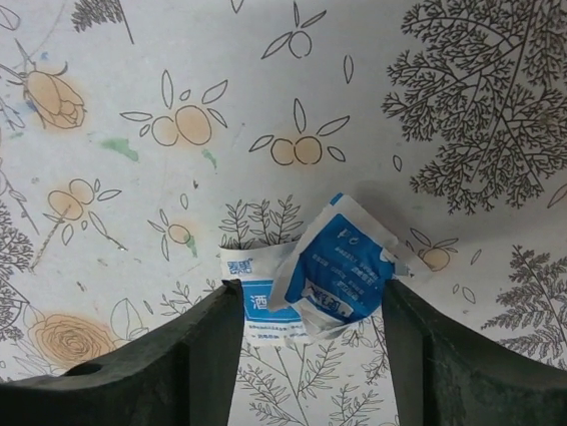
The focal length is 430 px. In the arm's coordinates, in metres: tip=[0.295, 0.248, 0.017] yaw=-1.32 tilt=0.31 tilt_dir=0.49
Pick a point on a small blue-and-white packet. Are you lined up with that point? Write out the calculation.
Small blue-and-white packet: pixel (350, 256)
Where the gripper would land: (313, 275)
Offset right in the image: about 0.012 m
Offset up in the image: about 0.008 m
Image right, in the arm's axes = (cos(yaw), sin(yaw)) = (cos(-1.32), sin(-1.32)) = (0.248, -0.969)
Image up, in the arm's axes = (-sin(yaw), cos(yaw)) = (0.969, 0.248)
Move = offset right * image right + offset up * image up = 0.012 * (0.248, -0.969) + 0.008 * (0.969, 0.248) = (0.011, -0.010) m
Goal = tip + move = (0.295, 0.248) + (0.011, -0.010) = (0.306, 0.238) m
Distance to move = sqrt(0.011^2 + (-0.010)^2) = 0.015 m
Lined up (within 0.02 m)? 0.015 < 0.02, so yes
